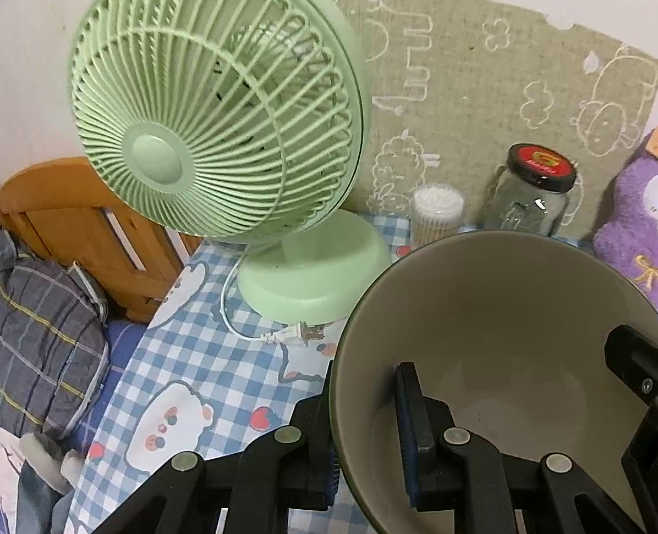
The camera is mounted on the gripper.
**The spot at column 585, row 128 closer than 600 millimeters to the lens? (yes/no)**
yes

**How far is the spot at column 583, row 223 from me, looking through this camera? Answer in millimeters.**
about 348 millimeters

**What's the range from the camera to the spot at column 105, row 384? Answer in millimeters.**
about 618 millimeters

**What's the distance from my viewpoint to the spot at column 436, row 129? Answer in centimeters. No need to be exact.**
about 33 centimeters

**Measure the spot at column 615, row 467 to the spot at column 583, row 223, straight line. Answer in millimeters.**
about 376 millimeters

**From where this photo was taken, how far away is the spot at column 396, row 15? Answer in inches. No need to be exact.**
about 10 inches

